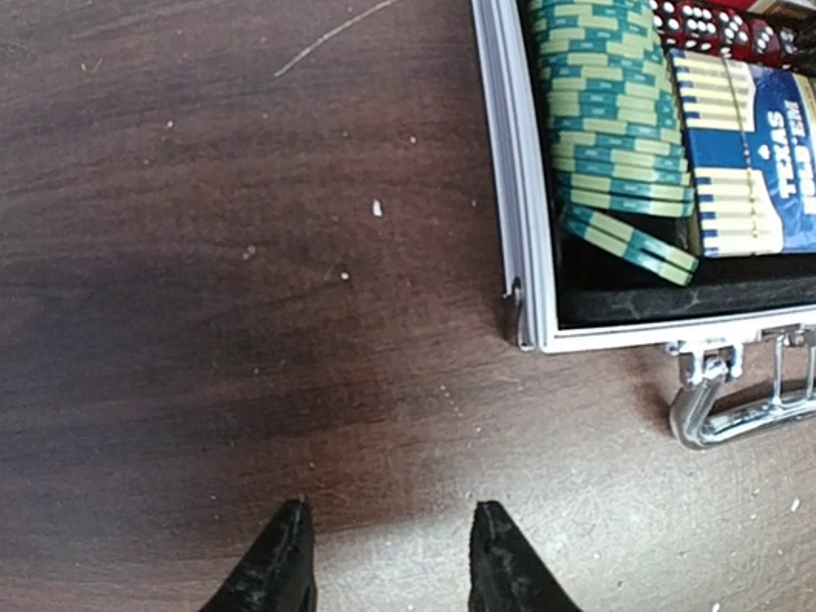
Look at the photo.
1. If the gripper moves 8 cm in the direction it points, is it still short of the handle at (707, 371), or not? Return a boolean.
false
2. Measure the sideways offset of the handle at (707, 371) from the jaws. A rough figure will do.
9 cm right
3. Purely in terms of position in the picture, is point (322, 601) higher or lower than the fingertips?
lower
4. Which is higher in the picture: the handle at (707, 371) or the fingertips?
the handle at (707, 371)
